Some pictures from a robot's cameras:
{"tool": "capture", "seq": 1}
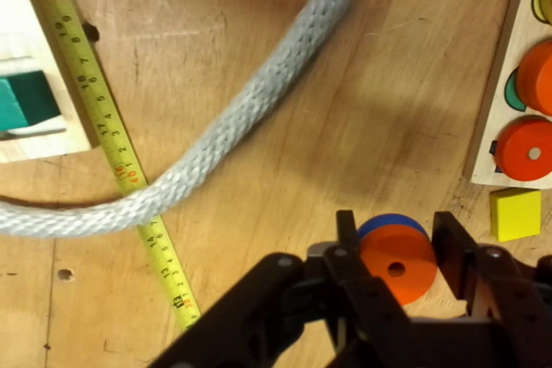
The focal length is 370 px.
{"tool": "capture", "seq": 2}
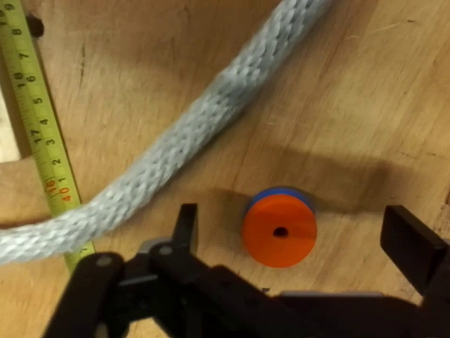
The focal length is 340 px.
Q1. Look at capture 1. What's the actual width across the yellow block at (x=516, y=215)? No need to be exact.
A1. Close to 3 cm.

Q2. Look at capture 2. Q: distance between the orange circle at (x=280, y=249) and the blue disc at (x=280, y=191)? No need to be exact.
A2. Looks like 3 cm.

